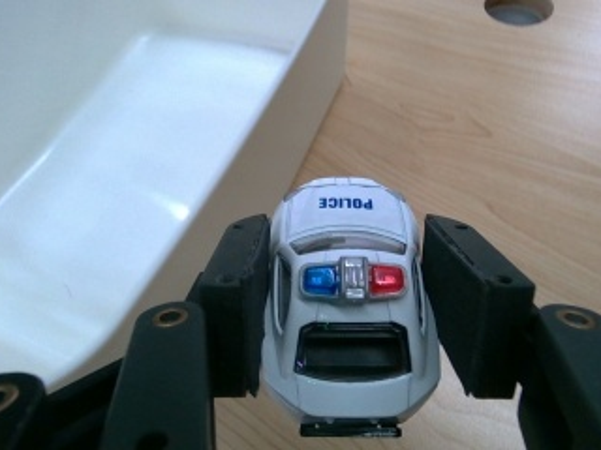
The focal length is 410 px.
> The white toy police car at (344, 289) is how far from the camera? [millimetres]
roughly 87 mm
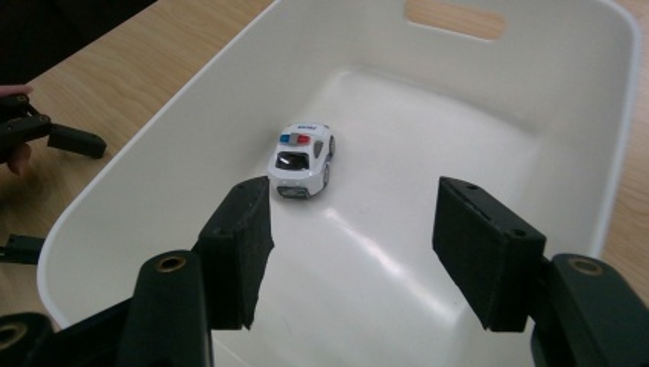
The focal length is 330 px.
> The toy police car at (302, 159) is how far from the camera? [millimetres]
roughly 227 mm
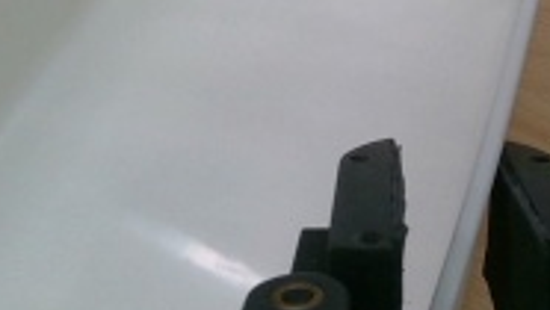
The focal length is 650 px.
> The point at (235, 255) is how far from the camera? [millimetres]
roughly 199 mm
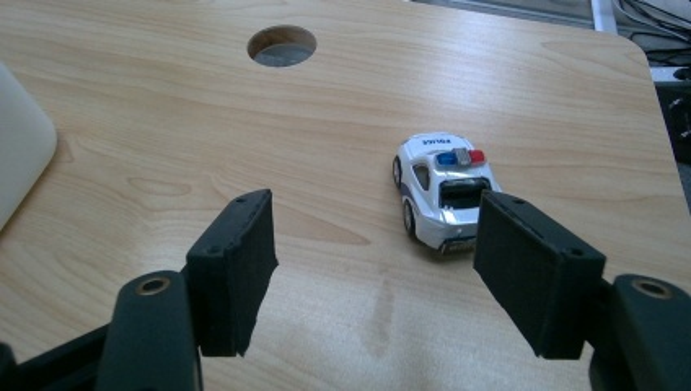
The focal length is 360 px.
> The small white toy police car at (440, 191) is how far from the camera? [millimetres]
roughly 148 mm
